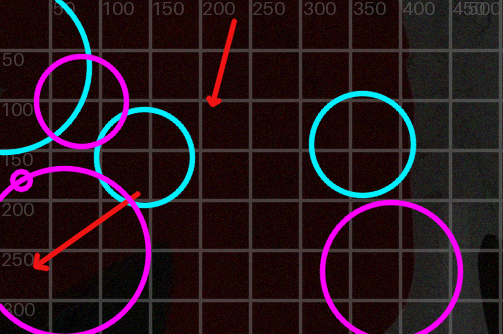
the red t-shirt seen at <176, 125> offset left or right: Left: 71 mm.
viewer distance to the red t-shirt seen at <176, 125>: 271 mm.
